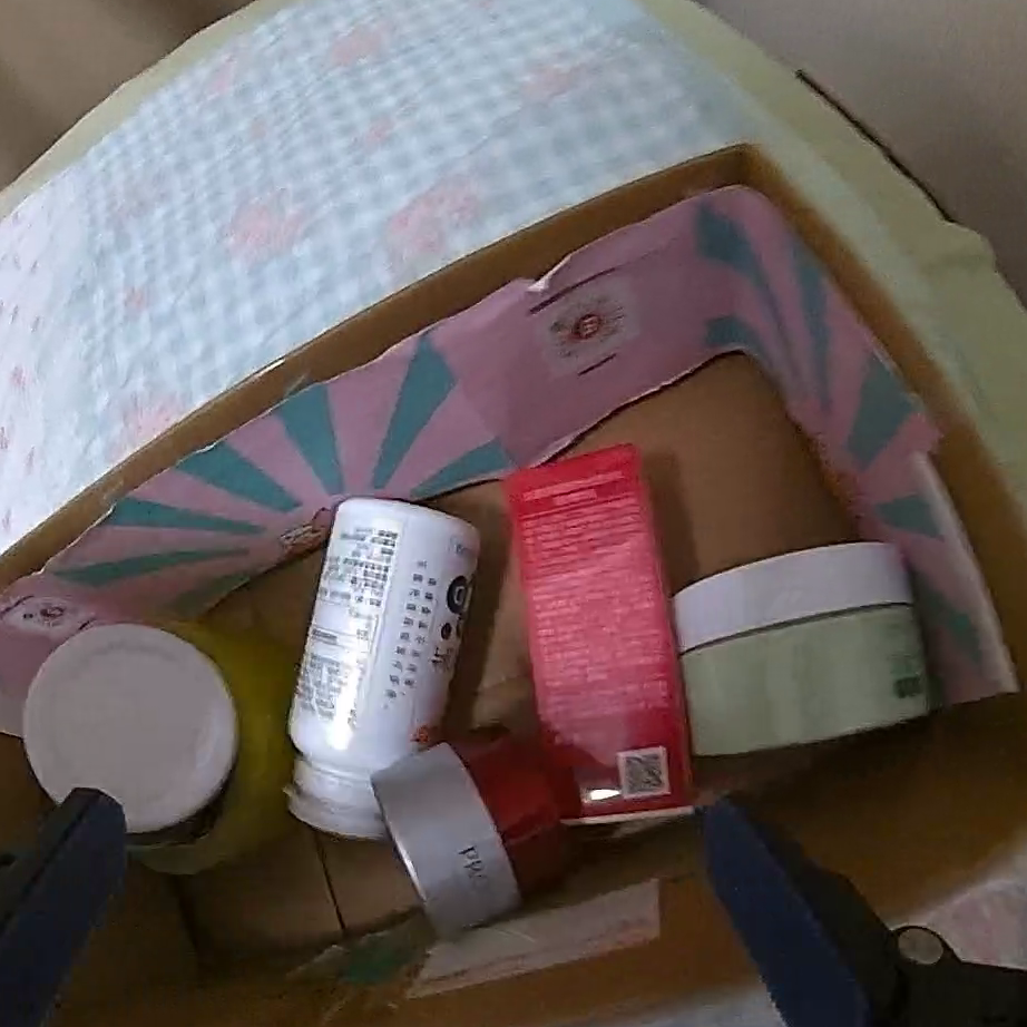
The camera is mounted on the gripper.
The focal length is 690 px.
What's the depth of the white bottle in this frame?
Roughly 20.3 cm
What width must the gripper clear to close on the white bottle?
Roughly 4.6 cm
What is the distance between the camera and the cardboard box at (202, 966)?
Roughly 25.0 cm
